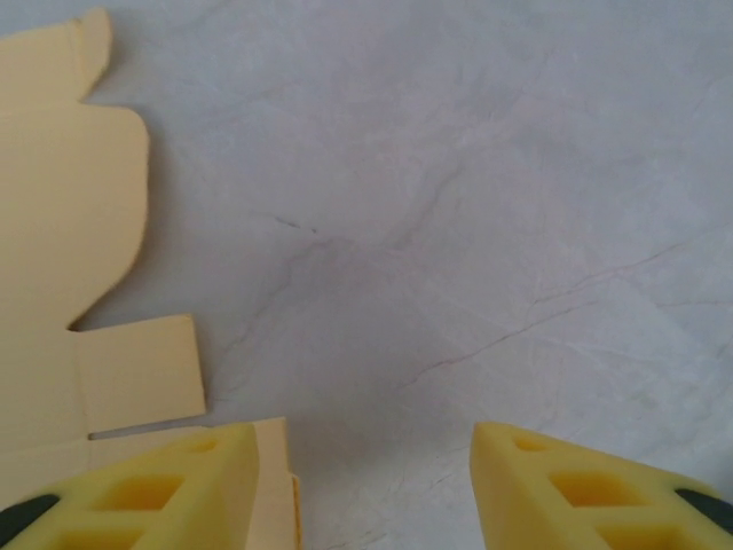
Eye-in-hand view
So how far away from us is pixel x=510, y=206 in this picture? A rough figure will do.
around 16 cm
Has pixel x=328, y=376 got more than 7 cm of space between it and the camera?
yes
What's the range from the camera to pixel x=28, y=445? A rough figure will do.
around 16 cm
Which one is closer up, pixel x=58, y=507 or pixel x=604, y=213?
pixel x=58, y=507
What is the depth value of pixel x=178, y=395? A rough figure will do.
around 16 cm
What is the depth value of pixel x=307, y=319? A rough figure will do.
around 16 cm
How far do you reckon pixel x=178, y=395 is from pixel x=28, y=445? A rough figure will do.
around 6 cm
